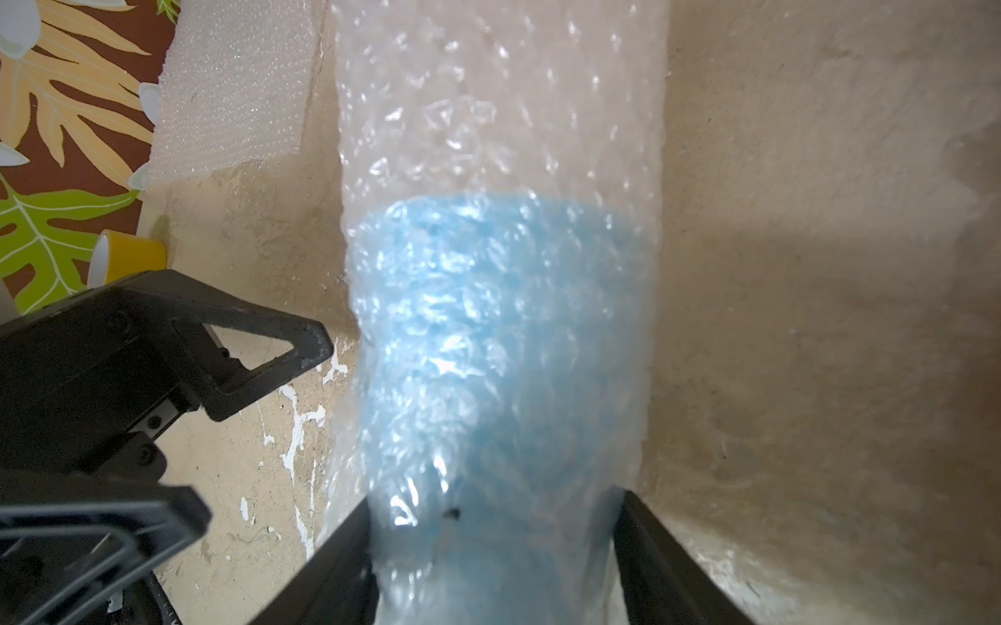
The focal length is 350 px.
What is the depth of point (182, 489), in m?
0.082
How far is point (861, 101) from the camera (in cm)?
11.3
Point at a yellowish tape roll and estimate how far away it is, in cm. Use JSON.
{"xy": [126, 254], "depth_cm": 40.9}
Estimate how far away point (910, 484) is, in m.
0.098
